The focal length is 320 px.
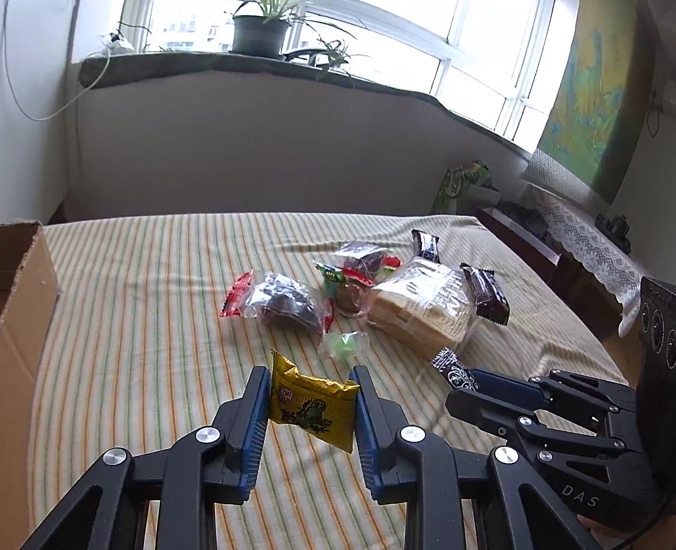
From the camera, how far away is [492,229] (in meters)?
0.879

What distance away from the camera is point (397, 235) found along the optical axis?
0.415 meters

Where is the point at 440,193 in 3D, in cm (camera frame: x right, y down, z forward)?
(35.6, -28.3, 103.1)

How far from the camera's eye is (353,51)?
1311 millimetres

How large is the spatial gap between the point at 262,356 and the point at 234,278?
86 millimetres

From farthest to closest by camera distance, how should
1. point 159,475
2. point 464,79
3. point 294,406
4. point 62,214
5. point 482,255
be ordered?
point 464,79 > point 62,214 > point 482,255 > point 294,406 > point 159,475

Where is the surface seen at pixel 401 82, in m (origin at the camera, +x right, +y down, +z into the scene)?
(0.374, -1.077, 1.512)

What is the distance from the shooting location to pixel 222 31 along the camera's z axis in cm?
101.1

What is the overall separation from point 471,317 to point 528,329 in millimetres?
144

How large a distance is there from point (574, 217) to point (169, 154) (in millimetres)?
1407

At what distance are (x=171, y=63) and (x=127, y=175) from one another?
28.0 centimetres

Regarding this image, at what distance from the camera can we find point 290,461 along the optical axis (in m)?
0.151

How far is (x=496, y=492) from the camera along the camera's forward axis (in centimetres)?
5.5

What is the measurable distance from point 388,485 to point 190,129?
29.01 inches

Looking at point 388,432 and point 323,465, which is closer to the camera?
point 388,432

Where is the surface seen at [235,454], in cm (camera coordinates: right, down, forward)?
(-2.6, 4.6, 6.9)

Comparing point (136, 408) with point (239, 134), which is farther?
point (239, 134)

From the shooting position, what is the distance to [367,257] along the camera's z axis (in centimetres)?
29.0

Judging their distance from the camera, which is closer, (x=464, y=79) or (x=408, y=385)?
(x=408, y=385)

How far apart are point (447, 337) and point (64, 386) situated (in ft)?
0.900

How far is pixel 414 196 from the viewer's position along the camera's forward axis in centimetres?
99.8

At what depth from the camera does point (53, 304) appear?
0.166 metres

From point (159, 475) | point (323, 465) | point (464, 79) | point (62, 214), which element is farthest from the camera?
point (464, 79)
